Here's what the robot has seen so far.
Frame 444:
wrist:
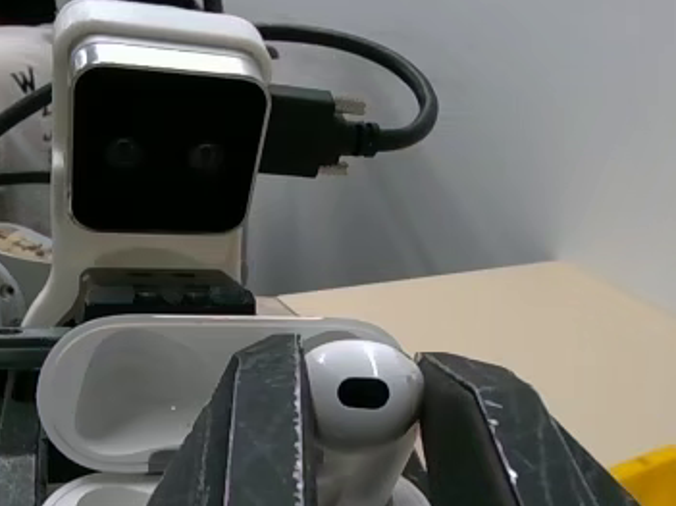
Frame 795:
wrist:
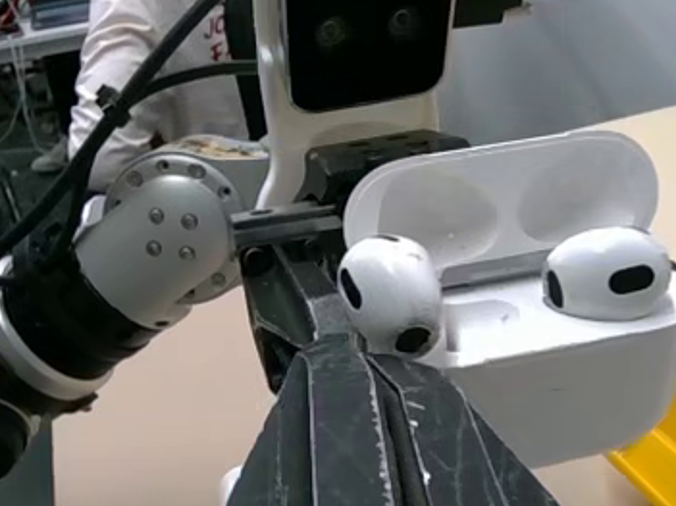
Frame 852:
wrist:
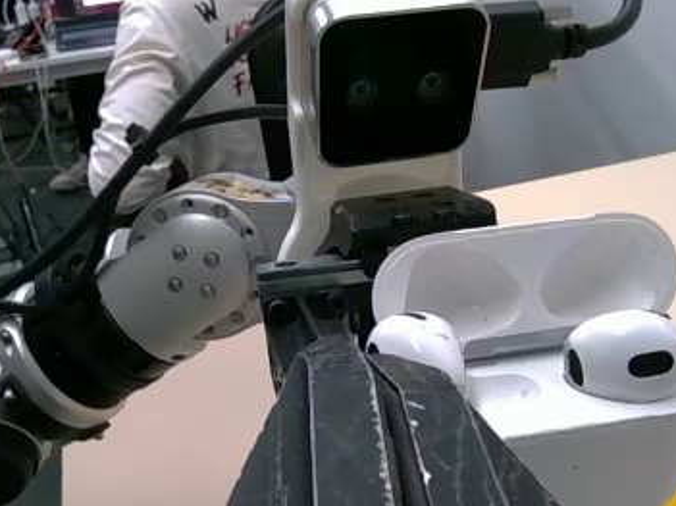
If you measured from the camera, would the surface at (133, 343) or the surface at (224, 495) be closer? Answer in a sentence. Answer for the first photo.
Out of the surface at (133, 343) and the surface at (224, 495), closest to the camera is the surface at (224, 495).
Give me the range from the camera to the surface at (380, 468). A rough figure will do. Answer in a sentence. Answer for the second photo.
The depth at the surface at (380, 468) is 66 millimetres.
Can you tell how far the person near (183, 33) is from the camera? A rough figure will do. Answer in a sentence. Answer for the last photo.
In camera coordinates, the person near (183, 33) has a depth of 996 millimetres.
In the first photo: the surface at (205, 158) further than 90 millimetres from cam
Yes
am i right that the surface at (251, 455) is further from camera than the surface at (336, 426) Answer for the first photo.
No
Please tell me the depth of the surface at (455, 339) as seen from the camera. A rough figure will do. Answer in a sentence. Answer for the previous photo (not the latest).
The estimated depth of the surface at (455, 339) from the camera is 120 millimetres.
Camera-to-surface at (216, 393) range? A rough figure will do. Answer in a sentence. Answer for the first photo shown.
The camera sees the surface at (216, 393) at a depth of 79 millimetres.
